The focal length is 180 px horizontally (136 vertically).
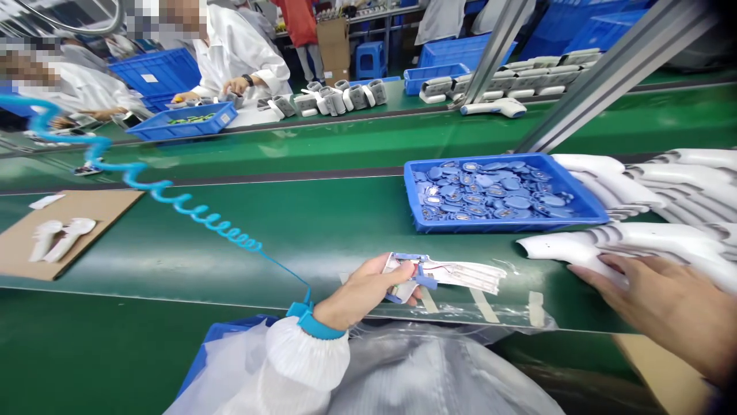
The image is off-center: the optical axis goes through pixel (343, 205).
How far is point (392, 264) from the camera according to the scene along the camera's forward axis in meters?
0.276

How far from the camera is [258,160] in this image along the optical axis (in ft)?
5.047

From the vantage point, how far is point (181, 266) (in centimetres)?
38.0

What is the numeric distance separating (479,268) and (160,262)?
1.977ft

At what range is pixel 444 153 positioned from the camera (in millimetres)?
779

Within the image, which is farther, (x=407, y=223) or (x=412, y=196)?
(x=407, y=223)

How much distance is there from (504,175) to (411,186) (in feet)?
0.561

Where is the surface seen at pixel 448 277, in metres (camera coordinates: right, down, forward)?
(0.139, 0.128, 0.239)

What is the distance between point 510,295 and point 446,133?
0.703 meters

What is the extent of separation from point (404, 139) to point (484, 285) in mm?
798

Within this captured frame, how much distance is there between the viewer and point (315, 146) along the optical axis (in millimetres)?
1293

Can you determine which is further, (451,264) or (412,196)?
(412,196)

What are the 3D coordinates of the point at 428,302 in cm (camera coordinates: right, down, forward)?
(12.5, 19.2, 26.6)

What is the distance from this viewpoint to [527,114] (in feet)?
1.578

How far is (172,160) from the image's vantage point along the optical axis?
145.4cm

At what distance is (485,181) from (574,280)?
8.99 inches

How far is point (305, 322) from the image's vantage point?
0.211 m

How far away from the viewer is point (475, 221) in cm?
26.9

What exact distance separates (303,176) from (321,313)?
1.395 ft

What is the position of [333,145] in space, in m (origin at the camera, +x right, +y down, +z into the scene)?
(-0.075, -0.539, 1.234)
